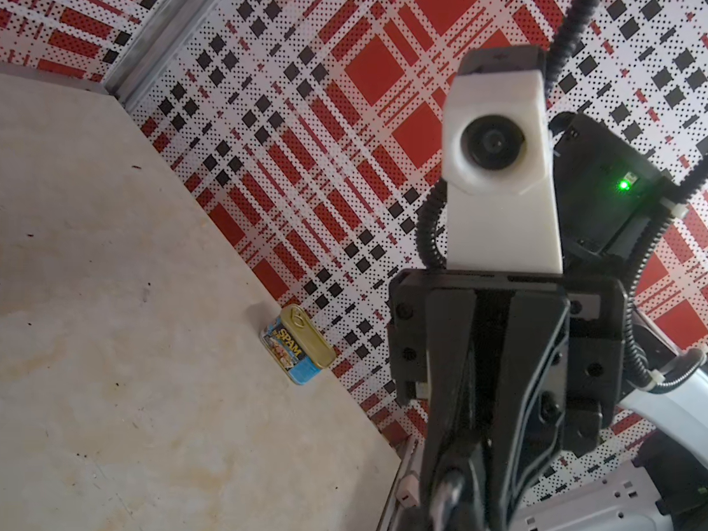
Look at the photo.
What is the depth value of the surface at (311, 2)?
Answer:
~69.1 centimeters
How do the surface at (562, 318) and the surface at (481, 206) compare, which is closer to the camera?
Answer:
the surface at (562, 318)
Camera-to-surface at (122, 290) range?
Answer:
~52.9 centimeters
Seen from the camera, which is farther off, the surface at (419, 322) or the surface at (420, 172)?
Answer:
the surface at (420, 172)
If I'm looking through this camera, how far away is the surface at (569, 367)?
Answer:
~16.5 centimeters
